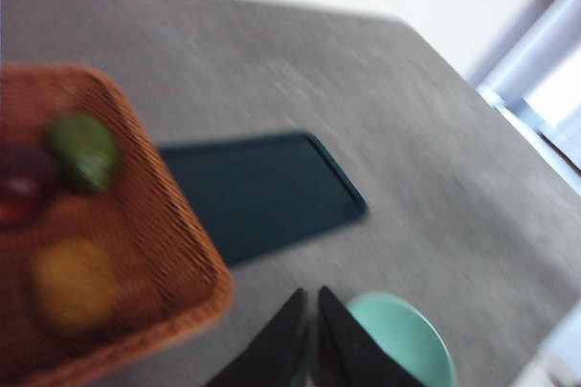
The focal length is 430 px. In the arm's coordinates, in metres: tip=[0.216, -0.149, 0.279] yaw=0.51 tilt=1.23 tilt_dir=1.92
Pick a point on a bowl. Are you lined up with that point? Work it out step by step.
Bowl: pixel (408, 345)
Spot straight below the gripper: below the image
Offset right in the image ≈ 0.199 m
Offset up in the image ≈ 0.149 m
Image right, in the arm's axes = (cos(yaw), sin(yaw)) = (cos(0.51), sin(0.51)) = (0.873, 0.488)
Image up, in the arm's axes = (-sin(yaw), cos(yaw)) = (-0.488, 0.873)
Move = offset right * image right + offset up * image up = 0.199 * (0.873, 0.488) + 0.149 * (-0.488, 0.873) = (0.101, 0.227) m
Goal = tip + move = (0.216, -0.149) + (0.101, 0.227) = (0.317, 0.078) m
Length of the move = sqrt(0.101^2 + 0.227^2) = 0.248 m
Lined up (within 0.02 m)? 0.248 >= 0.02, so no
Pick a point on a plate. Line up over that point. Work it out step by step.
Plate: pixel (259, 190)
Spot straight below the gripper: below the image
Offset right in the image ≈ 0.032 m
Offset up in the image ≈ 0.312 m
Image right, in the arm's axes = (cos(yaw), sin(yaw)) = (cos(0.51), sin(0.51)) = (0.873, 0.488)
Image up, in the arm's axes = (-sin(yaw), cos(yaw)) = (-0.488, 0.873)
Move = offset right * image right + offset up * image up = 0.032 * (0.873, 0.488) + 0.312 * (-0.488, 0.873) = (-0.124, 0.288) m
Goal = tip + move = (0.216, -0.149) + (-0.124, 0.288) = (0.092, 0.139) m
Length of the move = sqrt((-0.124)^2 + 0.288^2) = 0.314 m
Lined up before moving (within 0.02 m)? 0.314 >= 0.02, so no
